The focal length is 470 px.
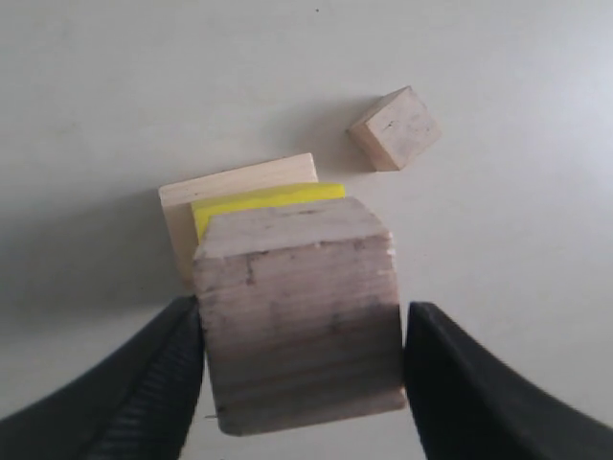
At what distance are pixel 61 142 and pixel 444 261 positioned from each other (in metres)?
0.27

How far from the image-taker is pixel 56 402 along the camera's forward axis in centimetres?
7.3

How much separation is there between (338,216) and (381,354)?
0.121 feet

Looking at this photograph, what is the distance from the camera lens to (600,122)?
15.11 inches

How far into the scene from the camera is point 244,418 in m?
0.07

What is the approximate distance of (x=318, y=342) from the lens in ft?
0.30

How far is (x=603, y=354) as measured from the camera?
1.310 feet

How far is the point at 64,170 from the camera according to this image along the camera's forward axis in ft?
0.95

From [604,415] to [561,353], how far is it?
75 millimetres

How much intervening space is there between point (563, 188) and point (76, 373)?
0.38 metres

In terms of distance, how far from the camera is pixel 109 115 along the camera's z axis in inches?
11.57

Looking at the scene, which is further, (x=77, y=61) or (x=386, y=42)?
(x=386, y=42)

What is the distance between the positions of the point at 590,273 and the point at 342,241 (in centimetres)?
36.6

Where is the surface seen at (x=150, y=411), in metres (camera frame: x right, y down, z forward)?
(-0.027, 0.036, 0.084)

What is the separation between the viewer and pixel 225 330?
0.11 m

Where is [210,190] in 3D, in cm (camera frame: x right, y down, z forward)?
(-4.6, -0.9, 23.2)

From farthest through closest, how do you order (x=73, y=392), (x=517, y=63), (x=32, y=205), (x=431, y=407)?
(x=517, y=63) → (x=32, y=205) → (x=431, y=407) → (x=73, y=392)

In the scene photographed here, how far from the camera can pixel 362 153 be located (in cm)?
33.6

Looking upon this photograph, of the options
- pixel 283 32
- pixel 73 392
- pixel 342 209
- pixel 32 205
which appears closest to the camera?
pixel 73 392

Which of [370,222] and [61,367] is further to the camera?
[61,367]

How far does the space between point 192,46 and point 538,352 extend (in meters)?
0.35

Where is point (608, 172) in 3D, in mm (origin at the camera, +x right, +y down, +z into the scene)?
(248, -29, 389)
